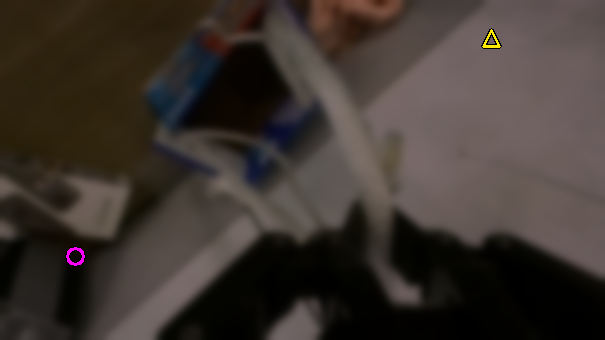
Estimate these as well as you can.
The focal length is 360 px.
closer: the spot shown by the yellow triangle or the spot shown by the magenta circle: spot shown by the yellow triangle
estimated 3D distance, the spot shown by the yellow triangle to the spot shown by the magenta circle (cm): 86.6
